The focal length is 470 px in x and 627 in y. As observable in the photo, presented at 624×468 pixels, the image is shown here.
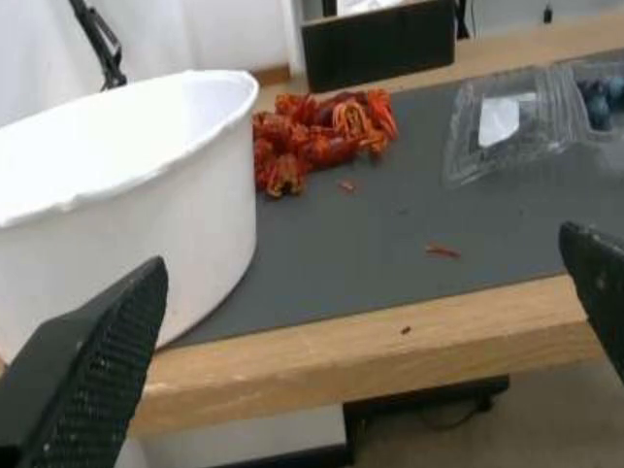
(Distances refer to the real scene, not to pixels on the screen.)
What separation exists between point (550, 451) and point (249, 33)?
986mm

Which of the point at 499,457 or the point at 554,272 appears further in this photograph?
the point at 499,457

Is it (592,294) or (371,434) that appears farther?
(371,434)

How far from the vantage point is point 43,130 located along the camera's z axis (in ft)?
1.289

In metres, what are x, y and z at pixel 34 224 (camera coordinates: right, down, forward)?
(-0.134, -0.003, 0.231)

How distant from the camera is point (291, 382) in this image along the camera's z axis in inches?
10.44

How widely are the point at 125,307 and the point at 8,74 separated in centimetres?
94.4

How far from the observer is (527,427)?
1.186 meters

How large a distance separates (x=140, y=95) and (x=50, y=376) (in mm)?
382

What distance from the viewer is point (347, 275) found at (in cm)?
32.1

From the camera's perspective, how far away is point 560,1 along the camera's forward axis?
287.2 cm

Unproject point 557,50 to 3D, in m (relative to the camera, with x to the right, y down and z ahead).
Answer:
(0.359, -0.202, 0.677)

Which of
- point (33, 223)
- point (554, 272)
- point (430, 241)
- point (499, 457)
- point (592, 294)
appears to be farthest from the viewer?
point (499, 457)

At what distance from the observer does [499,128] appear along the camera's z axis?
40.1 cm

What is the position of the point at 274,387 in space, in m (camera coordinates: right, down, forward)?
(-0.021, 0.064, 0.266)

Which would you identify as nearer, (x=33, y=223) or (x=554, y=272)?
(x=33, y=223)

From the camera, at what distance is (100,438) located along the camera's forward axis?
0.293 ft

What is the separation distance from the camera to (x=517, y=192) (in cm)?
36.5

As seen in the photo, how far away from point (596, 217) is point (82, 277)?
1.065 ft

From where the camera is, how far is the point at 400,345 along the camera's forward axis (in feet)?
0.861

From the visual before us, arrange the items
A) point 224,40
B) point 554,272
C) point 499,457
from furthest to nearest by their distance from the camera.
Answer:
point 499,457 > point 224,40 > point 554,272

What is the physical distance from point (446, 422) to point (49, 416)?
1.277 meters

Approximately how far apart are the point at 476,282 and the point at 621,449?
108.1cm
